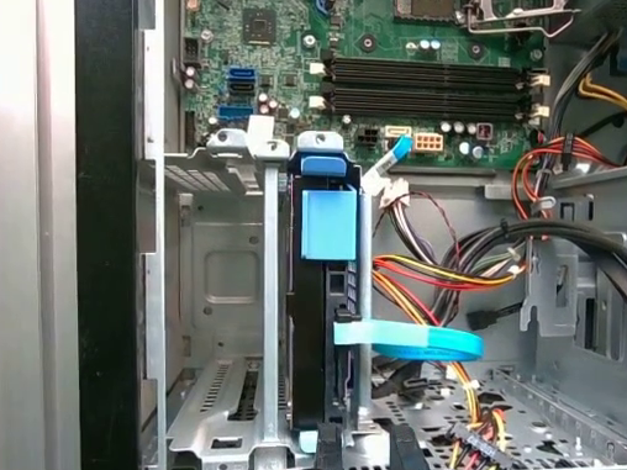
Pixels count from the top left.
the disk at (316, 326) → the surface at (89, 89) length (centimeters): 11.4
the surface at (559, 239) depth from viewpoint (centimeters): 29.3
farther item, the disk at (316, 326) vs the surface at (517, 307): surface at (517, 307)
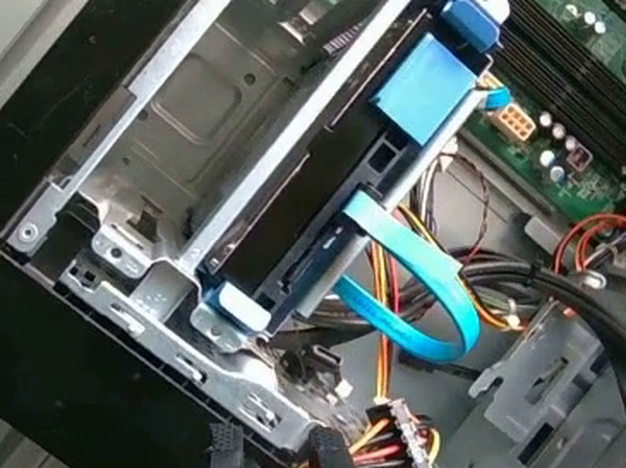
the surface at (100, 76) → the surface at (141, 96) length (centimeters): 1.3
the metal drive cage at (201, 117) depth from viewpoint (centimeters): 33.6
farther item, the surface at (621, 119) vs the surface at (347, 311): surface at (621, 119)
